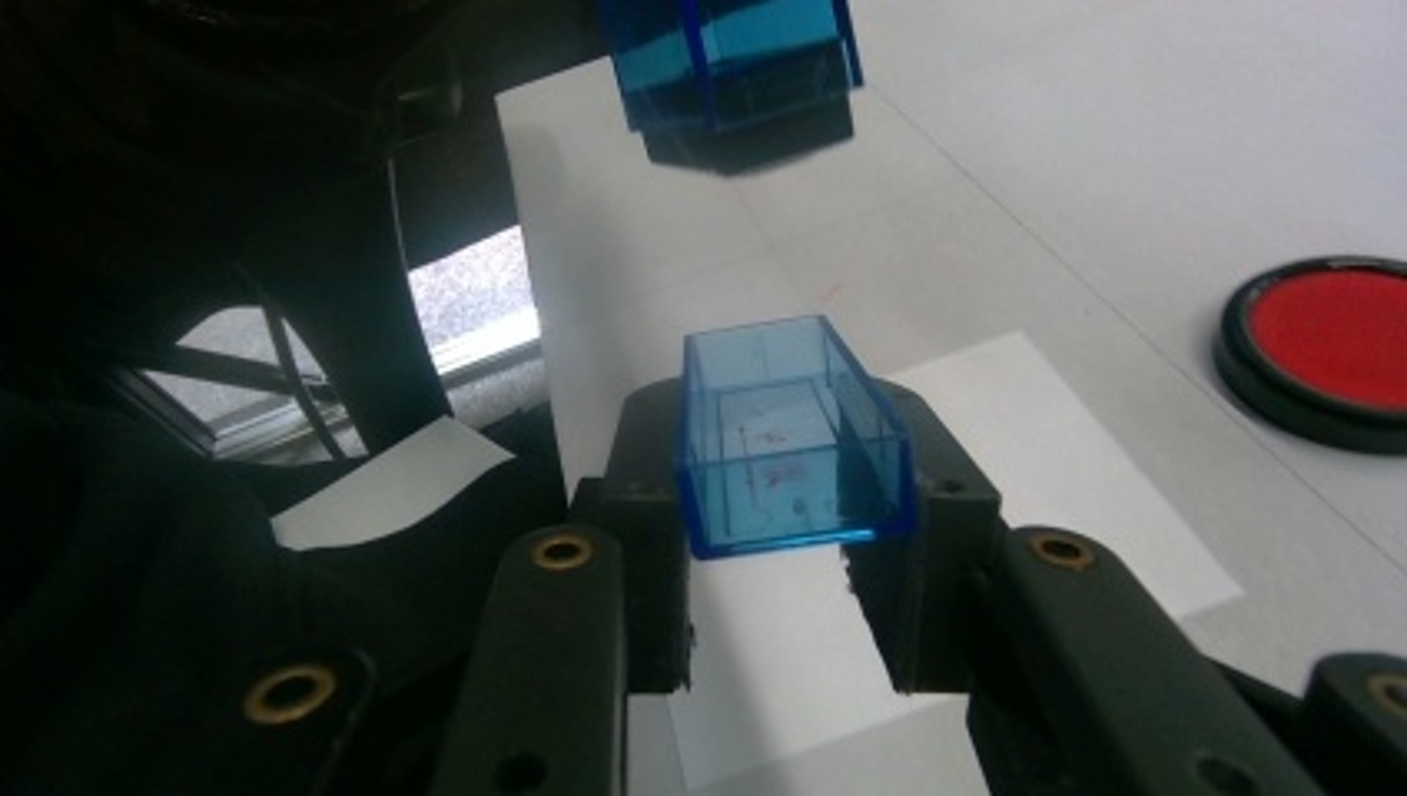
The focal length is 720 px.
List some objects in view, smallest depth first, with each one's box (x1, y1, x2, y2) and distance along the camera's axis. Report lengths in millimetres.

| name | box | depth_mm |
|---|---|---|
| white paper sheet | [670, 335, 1241, 789] | 194 |
| red ink pad | [1215, 259, 1407, 454] | 204 |
| white paper sheet | [272, 418, 511, 551] | 320 |

